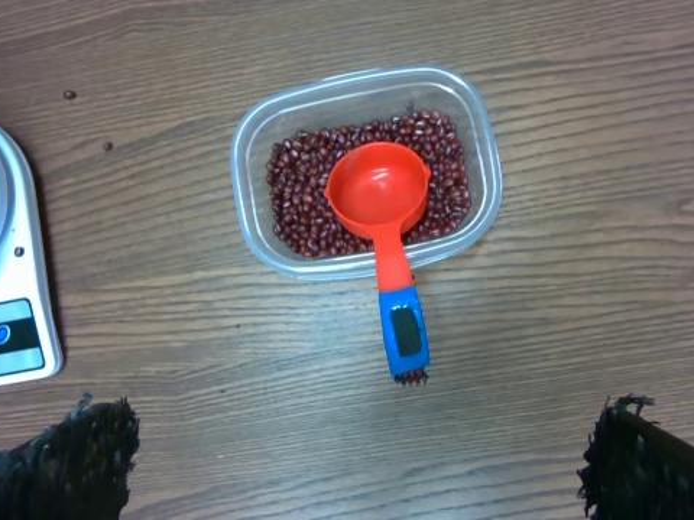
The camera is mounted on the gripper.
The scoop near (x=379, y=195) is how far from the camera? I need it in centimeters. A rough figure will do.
It's 31 centimeters away.
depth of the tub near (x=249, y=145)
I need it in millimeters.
Close to 295 millimeters.
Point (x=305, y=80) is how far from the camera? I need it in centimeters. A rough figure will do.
It's about 36 centimeters away.
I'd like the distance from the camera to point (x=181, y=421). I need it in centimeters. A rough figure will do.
The depth is 36 centimeters.
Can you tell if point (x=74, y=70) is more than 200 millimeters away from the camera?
yes
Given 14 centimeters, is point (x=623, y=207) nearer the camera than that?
no
